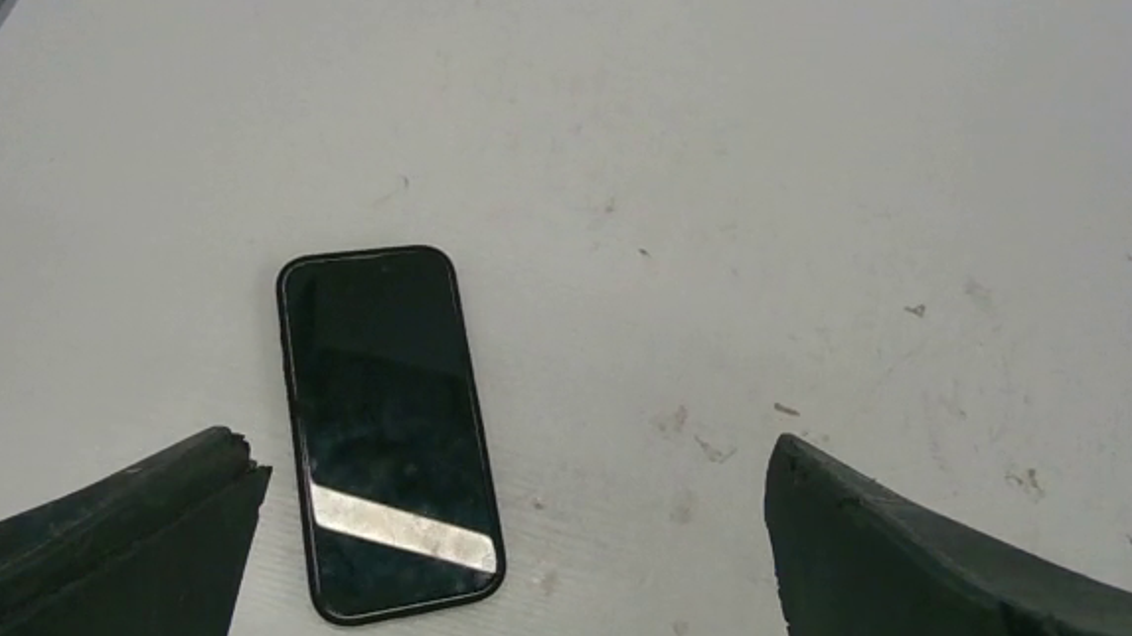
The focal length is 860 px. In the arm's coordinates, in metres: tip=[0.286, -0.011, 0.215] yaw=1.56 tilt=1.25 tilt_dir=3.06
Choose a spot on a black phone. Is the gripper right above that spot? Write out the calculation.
Black phone: at (405, 556)
Spot straight below the gripper: (424, 567)
Offset right in the picture ≈ -0.008 m
Offset up in the picture ≈ 0.004 m
Picture right, in the arm's axes = (cos(yaw), sin(yaw)) = (cos(1.56), sin(1.56)) = (0.011, 1.000)
Picture up, in the arm's axes = (-sin(yaw), cos(yaw)) = (-1.000, 0.011)
Move = offset right × picture right + offset up × picture up = -0.008 × (0.011, 1.000) + 0.004 × (-1.000, 0.011) = (-0.004, -0.008) m
New position = tip + move = (0.286, -0.011) + (-0.004, -0.008) = (0.282, -0.019) m
Distance to move = √((-0.004)² + (-0.008)²) = 0.009 m
Lined up (within 0.02 m)? 0.009 < 0.02, so yes
